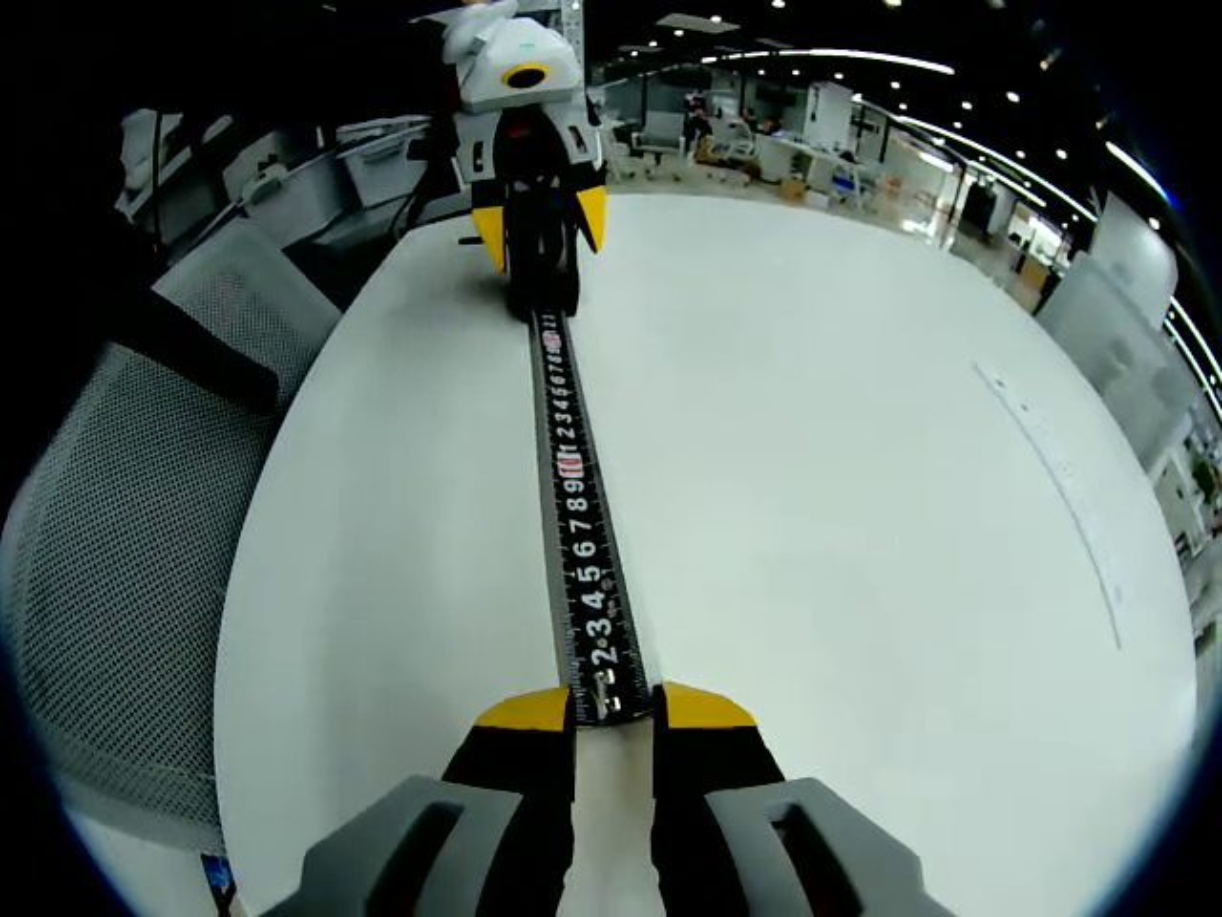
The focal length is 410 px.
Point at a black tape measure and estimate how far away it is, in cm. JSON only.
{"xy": [592, 610], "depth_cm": 13.6}
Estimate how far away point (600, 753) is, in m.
0.114
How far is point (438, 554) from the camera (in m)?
0.155
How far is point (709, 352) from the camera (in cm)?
23.3
